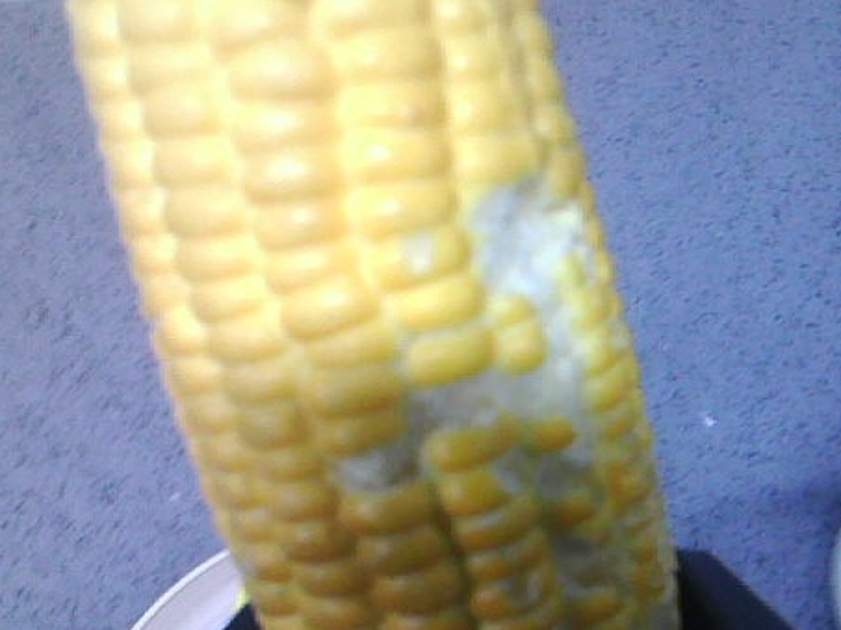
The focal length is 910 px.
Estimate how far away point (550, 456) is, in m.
0.081
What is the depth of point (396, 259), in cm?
7.3
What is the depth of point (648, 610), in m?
0.090
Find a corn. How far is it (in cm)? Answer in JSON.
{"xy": [361, 231], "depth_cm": 7.2}
